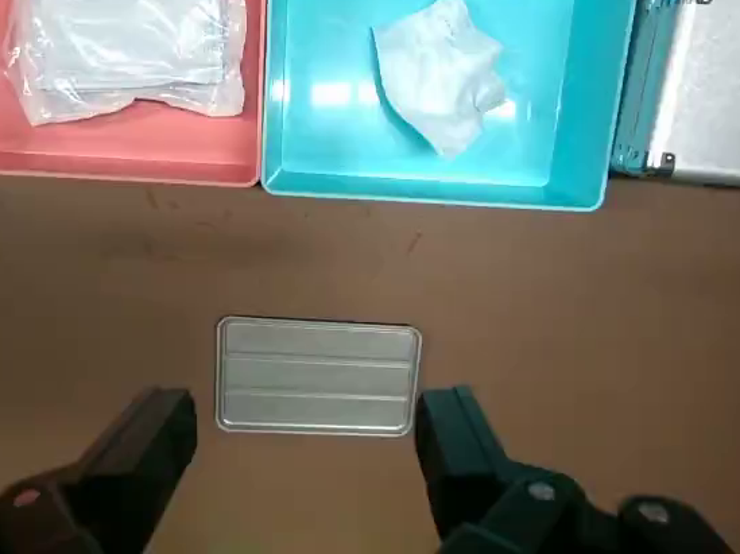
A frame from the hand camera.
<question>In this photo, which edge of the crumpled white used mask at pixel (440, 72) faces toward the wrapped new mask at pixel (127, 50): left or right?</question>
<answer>left</answer>
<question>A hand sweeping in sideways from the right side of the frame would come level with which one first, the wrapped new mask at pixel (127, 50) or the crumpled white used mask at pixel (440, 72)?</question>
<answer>the crumpled white used mask</answer>
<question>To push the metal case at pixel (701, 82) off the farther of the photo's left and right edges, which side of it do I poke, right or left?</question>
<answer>right</answer>
